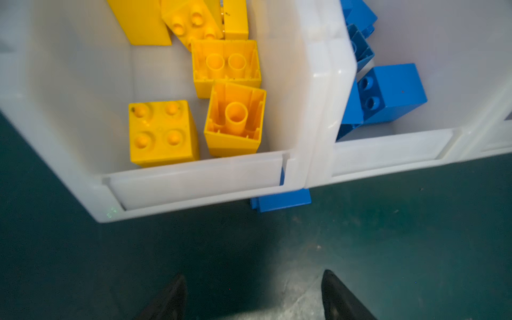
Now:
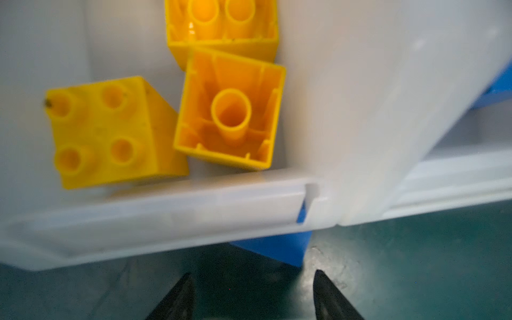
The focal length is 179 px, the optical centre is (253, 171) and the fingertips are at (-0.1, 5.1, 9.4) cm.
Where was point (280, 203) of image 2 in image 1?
[268, 168]
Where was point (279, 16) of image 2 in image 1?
[260, 67]
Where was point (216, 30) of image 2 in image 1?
[223, 74]
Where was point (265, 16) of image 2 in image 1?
[252, 66]
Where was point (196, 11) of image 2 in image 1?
[210, 63]
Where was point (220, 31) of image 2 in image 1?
[225, 75]
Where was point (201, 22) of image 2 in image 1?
[213, 69]
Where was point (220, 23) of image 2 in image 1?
[225, 70]
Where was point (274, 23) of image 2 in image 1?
[258, 70]
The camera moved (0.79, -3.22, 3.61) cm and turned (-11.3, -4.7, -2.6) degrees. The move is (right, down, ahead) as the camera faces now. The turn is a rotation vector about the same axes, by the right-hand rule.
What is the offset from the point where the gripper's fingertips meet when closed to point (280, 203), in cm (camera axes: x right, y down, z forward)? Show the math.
In image 1: (268, 168)
Lens distortion: small
Corrected for the turn = (268, 168) rotated by (11.3, 4.7, 2.6) degrees = (284, 133)
Shift in y = 133 - 203 = -70 px
Pixels from centre = 133 - 171 = -38 px
Depth = (focal length · move down - pixels from centre · move ahead) / shift = (179 · (-3.22) - (-38) · 3.61) / (-70) = (-576.38 - (-137.18)) / (-70) = -439.2 / (-70) = 6.3 cm
Right of the camera = (x - centre x) · depth / focal length = (280 - 253) · 6.3 / 179 = 1.0 cm
Down from the camera = (y - centre y) · depth / focal length = (203 - 171) · 6.3 / 179 = 1.1 cm
Offset = (right, down, depth) - fingertips = (1.0, 1.1, 6.3) - (-0.1, 5.1, 9.4) = (1.1, -4.0, -3.1) cm
Between the fingers? no
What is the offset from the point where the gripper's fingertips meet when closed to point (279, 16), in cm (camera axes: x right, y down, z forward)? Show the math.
In image 1: (260, 67)
Lens distortion: small
Corrected for the turn = (260, 67) rotated by (11.3, 4.7, 2.6) degrees = (283, 13)
Shift in x = 283 - 279 = 4 px, too small to triangulate
Depth ≈ 8.1 cm
Right of the camera ≈ 1.1 cm
Down from the camera ≈ -6.5 cm
Offset = (right, down, depth) - fingertips = (1.1, -6.5, 8.1) - (-0.1, 5.1, 9.4) = (1.2, -11.6, -1.3) cm
Between the fingers? no
